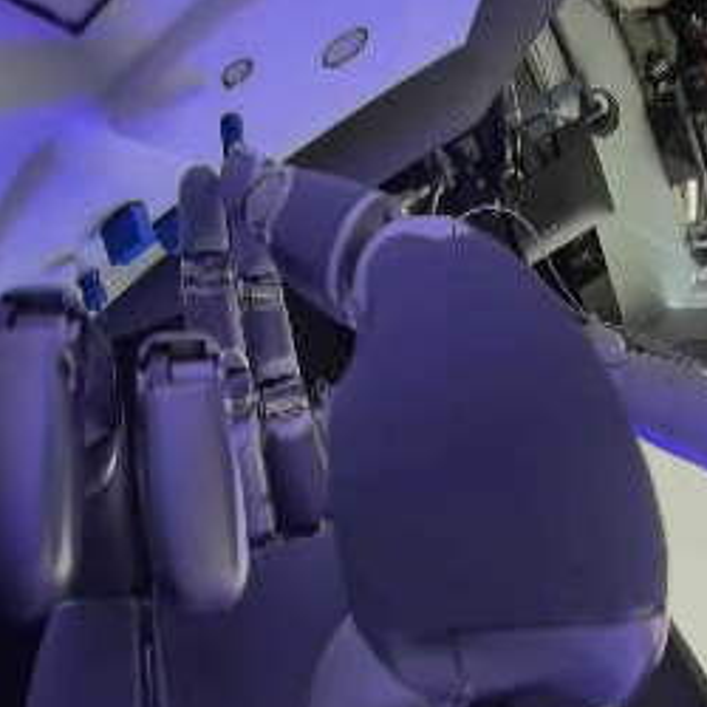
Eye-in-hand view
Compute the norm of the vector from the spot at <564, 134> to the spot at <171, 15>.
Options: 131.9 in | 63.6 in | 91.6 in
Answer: 63.6 in
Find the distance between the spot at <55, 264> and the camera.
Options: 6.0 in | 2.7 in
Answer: 6.0 in
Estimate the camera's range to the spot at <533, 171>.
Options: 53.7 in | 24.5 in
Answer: 53.7 in
